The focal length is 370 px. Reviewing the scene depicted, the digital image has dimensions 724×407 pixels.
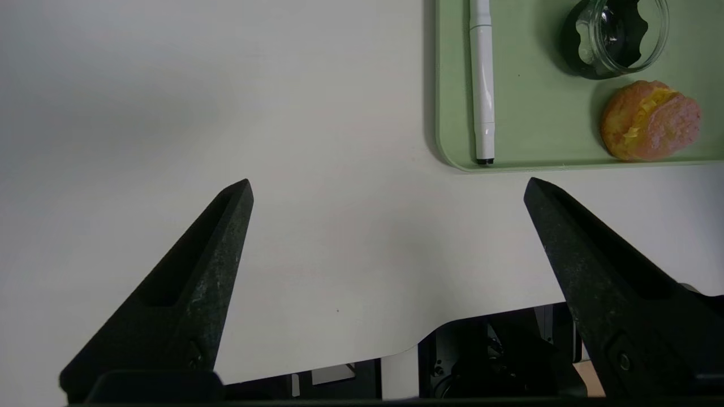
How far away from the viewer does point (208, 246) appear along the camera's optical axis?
3.53 inches

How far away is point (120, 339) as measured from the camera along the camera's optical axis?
0.067 meters

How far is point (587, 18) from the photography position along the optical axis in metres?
0.307

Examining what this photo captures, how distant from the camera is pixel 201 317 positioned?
0.081 meters

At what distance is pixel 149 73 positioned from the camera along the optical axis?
265mm

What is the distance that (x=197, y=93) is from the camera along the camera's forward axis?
0.274m

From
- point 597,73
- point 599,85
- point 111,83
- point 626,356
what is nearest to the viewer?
point 626,356

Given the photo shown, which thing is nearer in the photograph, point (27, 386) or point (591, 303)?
point (591, 303)

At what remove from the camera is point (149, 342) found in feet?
0.219

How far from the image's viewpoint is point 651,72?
37.3 cm

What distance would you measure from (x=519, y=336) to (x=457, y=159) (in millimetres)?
263

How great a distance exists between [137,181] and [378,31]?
0.732 feet

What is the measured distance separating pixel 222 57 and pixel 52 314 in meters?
0.229

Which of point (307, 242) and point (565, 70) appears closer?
point (307, 242)

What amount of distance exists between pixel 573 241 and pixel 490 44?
265 mm

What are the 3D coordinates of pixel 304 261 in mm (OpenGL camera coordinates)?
(-46, -51, -310)

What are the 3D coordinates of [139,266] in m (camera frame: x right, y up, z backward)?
(-0.168, -0.050, -0.278)

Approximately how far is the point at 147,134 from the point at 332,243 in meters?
0.166

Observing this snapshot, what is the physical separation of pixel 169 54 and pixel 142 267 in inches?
6.36

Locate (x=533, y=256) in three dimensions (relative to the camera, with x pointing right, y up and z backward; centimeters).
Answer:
(17.7, -5.6, -36.6)

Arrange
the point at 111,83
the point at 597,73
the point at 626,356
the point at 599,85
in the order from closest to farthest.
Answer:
1. the point at 626,356
2. the point at 111,83
3. the point at 597,73
4. the point at 599,85

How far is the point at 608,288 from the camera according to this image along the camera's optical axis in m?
0.081

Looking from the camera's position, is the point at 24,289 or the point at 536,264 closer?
the point at 24,289
